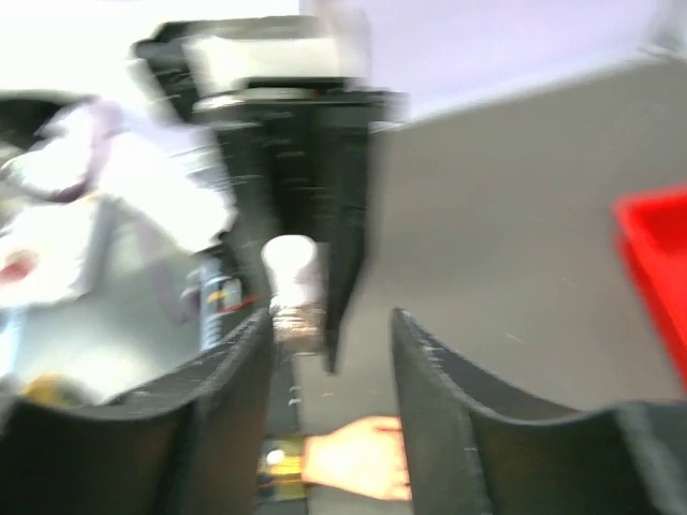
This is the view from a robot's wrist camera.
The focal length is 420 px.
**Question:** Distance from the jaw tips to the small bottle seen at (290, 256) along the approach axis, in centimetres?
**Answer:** It's 2.7 cm.

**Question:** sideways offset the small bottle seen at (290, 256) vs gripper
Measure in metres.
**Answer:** I'd say 0.017 m left.

